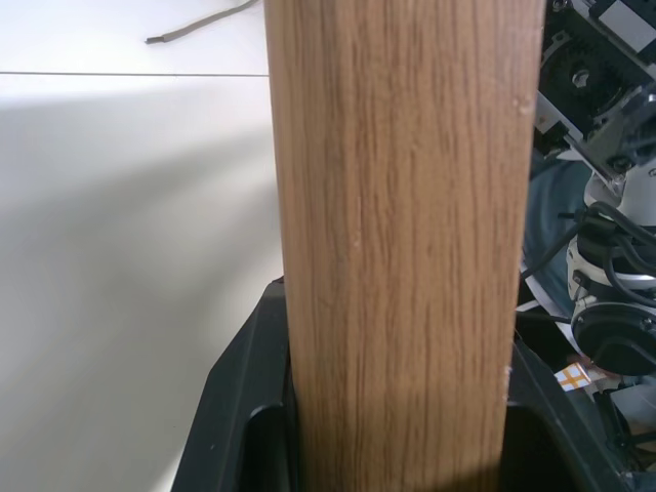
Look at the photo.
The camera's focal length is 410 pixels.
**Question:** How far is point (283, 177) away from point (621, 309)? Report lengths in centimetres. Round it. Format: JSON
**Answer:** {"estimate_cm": 31}

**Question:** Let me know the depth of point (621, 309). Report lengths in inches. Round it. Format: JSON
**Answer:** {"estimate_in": 11}

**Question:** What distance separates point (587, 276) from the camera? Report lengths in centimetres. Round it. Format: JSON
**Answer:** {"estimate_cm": 29}

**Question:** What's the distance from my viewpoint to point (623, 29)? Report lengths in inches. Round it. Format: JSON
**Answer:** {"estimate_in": 5}

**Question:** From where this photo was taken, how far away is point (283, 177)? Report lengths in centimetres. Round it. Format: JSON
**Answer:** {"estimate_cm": 6}

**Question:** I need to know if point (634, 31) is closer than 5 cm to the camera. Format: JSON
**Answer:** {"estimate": false}

